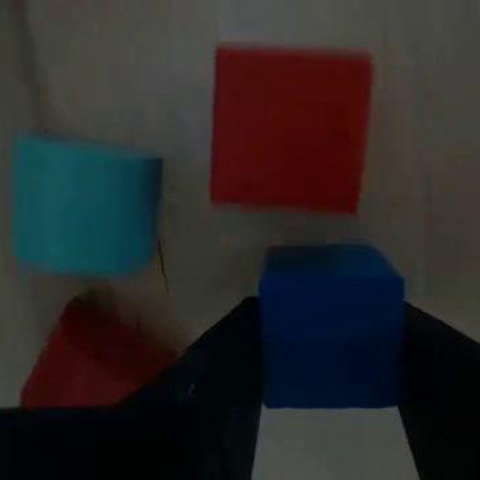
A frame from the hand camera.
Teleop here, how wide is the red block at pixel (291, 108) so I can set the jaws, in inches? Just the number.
1.2
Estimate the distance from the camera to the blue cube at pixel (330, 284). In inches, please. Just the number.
3.5
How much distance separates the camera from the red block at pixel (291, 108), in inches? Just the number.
3.3
